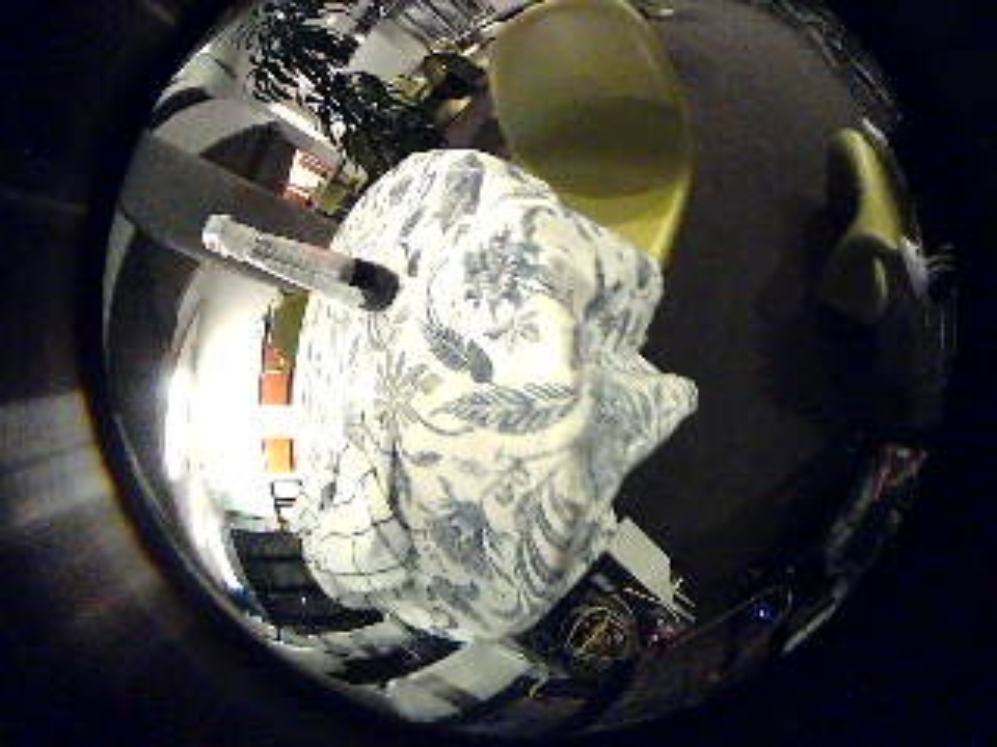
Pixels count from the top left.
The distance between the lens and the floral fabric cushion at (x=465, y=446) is 158 mm.
